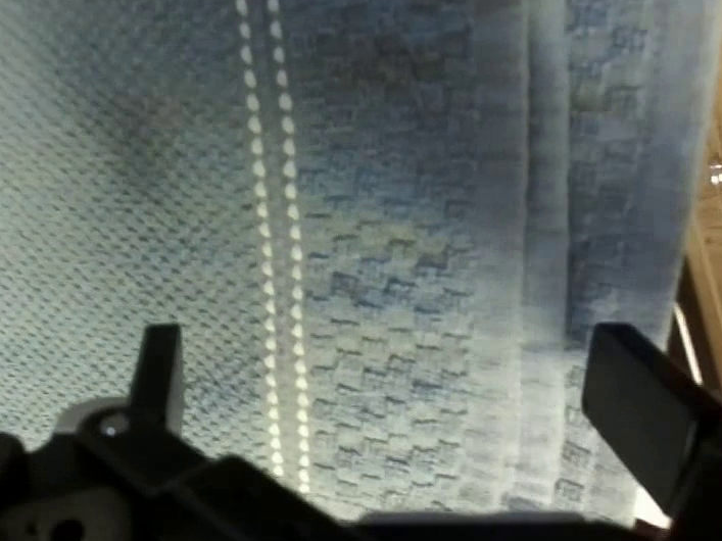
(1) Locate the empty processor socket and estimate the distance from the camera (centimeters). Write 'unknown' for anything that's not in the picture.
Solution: unknown
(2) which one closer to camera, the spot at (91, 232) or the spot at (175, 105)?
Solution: It looks like the spot at (175, 105) is nearer.
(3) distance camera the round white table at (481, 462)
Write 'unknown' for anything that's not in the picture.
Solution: unknown
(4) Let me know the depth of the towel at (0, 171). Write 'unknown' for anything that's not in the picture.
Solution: It's about 22.3 centimetres away.
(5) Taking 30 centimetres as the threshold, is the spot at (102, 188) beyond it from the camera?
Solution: No.
